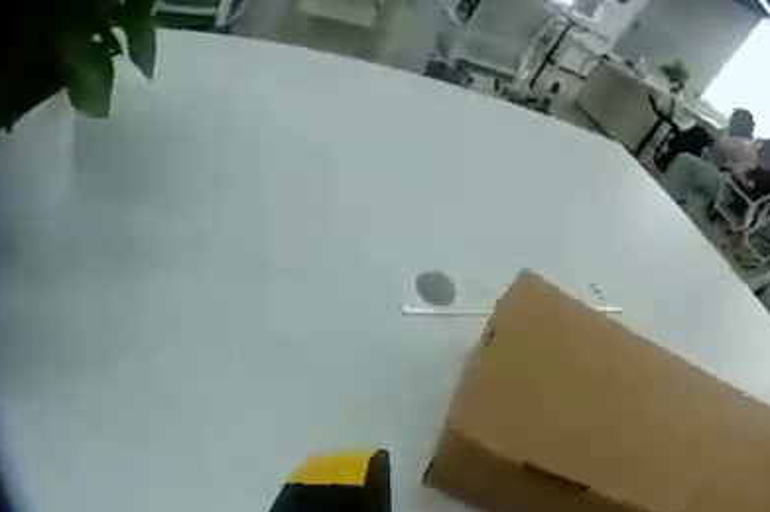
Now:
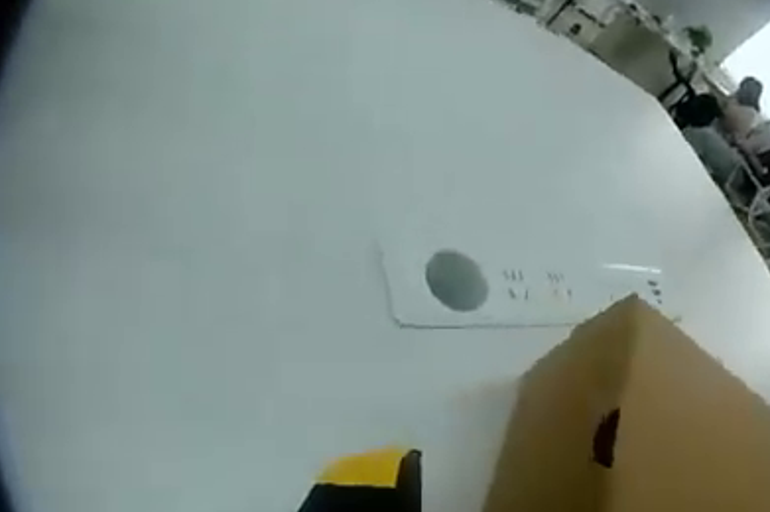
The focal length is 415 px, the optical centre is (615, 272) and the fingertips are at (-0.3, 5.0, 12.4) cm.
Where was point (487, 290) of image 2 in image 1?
[457, 294]
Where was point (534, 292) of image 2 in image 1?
[494, 293]
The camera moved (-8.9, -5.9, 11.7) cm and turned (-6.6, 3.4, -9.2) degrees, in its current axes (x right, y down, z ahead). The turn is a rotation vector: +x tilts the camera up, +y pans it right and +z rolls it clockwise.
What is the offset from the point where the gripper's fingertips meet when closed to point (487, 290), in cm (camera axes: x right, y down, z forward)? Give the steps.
Same point in image 1: (457, 294)
Lens distortion: small
Corrected for the turn = (457, 294) rotated by (6.6, -3.4, 9.2) degrees = (430, 218)
Shift in y = 218 - 290 = -72 px
Pixels from centre = 218 - 272 = -54 px
Depth = (focal length * move down - pixels from centre * move ahead) / shift = (415 * (-5.9) - (-54) * 11.7) / (-72) = (-2448.5 - (-631.8)) / (-72) = -1816.7 / (-72) = 25.2 cm
Right of the camera ≈ -8.1 cm
Down from the camera ≈ 1.1 cm
Offset = (right, down, depth) - fingertips = (-8.1, 1.1, 25.2) - (-0.3, 5.0, 12.4) = (-7.8, -3.9, 12.8) cm
If I closed now, would that point be between the fingertips? no
